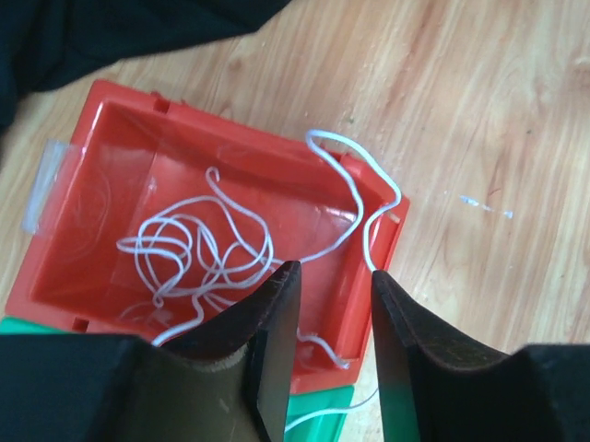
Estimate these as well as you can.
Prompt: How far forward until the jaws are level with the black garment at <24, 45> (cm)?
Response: 13.7 cm

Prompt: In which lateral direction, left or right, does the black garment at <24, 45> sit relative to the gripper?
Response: left

